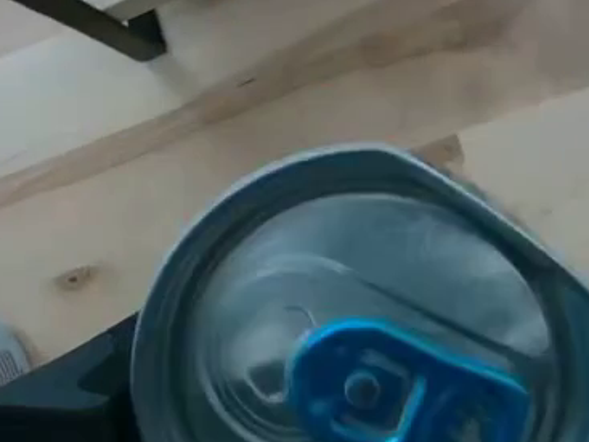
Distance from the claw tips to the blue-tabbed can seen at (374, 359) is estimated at 4.7 cm.
